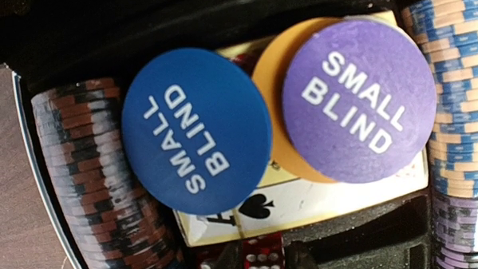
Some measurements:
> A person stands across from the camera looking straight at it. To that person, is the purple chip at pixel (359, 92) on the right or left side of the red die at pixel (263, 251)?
Left.
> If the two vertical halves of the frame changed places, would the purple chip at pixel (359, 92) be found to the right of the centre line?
No.
